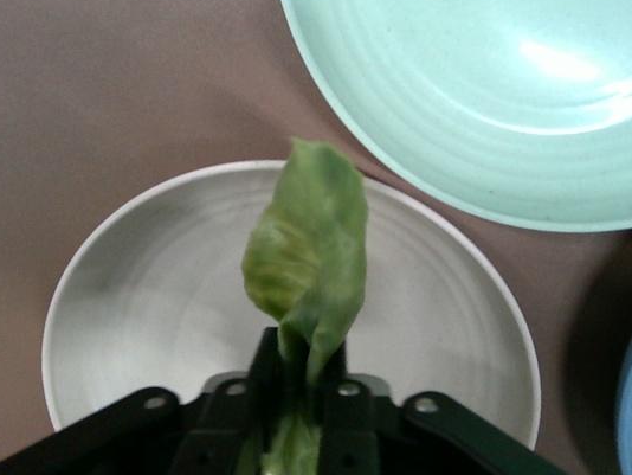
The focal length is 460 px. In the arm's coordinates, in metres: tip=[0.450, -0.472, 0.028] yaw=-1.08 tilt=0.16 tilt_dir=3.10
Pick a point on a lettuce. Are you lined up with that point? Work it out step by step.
Lettuce: pixel (309, 250)
Where the gripper would land: (303, 369)
Error right in the picture ≈ 0.005 m
Error up in the picture ≈ 0.050 m
Picture right, in the arm's axes = (cos(yaw), sin(yaw)) = (cos(-1.08), sin(-1.08)) = (0.471, -0.882)
Picture up, in the arm's axes = (-sin(yaw), cos(yaw)) = (0.882, 0.471)
Move = error right · picture right + error up · picture up = 0.005 · (0.471, -0.882) + 0.050 · (0.882, 0.471) = (0.046, 0.019) m
Goal = tip + move = (0.450, -0.472) + (0.046, 0.019) = (0.496, -0.453) m
Distance to move = √(0.046² + 0.019²) = 0.050 m
Lined up (within 0.02 m)? 0.050 ≥ 0.02, so no
